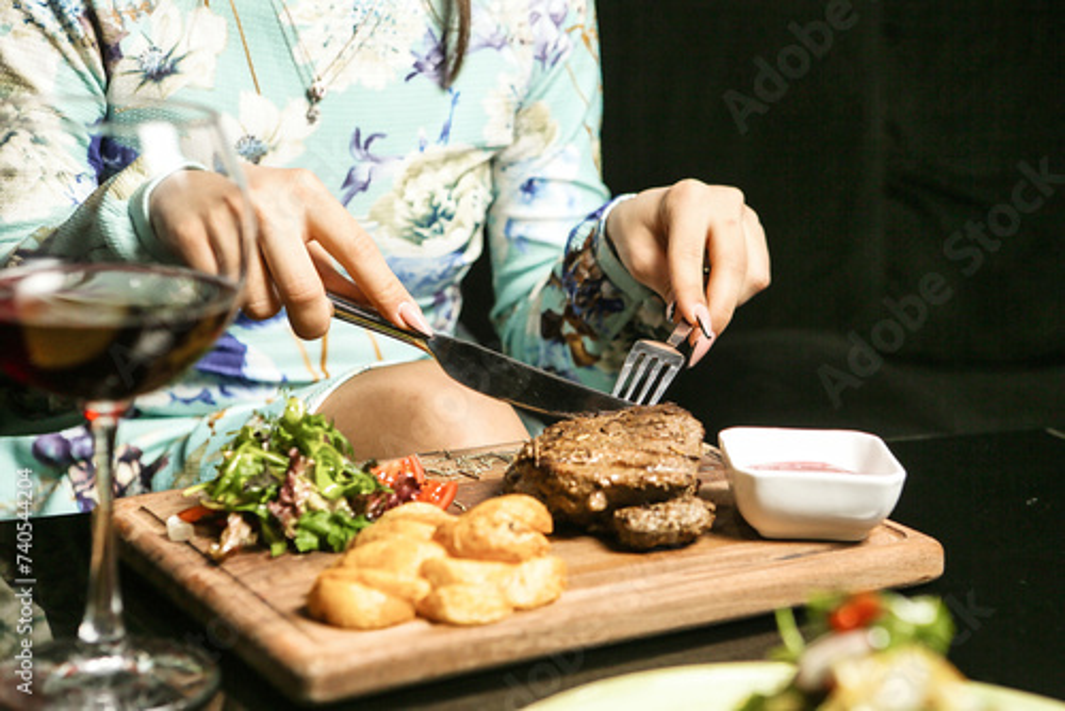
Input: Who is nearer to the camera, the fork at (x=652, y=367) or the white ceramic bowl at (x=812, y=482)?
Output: white ceramic bowl
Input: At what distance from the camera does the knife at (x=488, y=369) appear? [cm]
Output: 86
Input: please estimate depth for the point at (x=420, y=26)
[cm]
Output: 107
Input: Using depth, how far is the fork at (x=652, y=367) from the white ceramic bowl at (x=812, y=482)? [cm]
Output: 18
